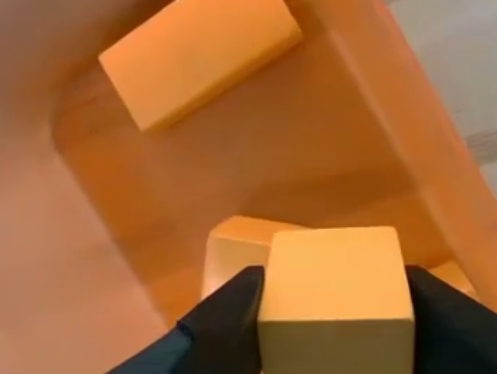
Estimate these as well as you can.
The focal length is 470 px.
You're trying to reach the orange block located at (226,28). Move left or right?
Answer:
left
If the hand keeps moving straight where it points, how far until the fingertips are level with the orange bin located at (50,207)? Roughly is fine. Say it as you would aloud.
Answer:
six centimetres
Along the gripper's forward direction, how far do the fingertips have left to the orange block located at (226,28)? Roughly is fine. Say it as you would aloud.
Answer:
six centimetres
What's the distance from my viewpoint to the tan block located at (335,318)? Roughly is fine. Say it as you would aloud.
Answer:
eight centimetres
Q: lateral offset of the orange bin from the end effector's fingertips. Roughly is fine. Say it as you would aloud.
Answer:
ten centimetres to the left
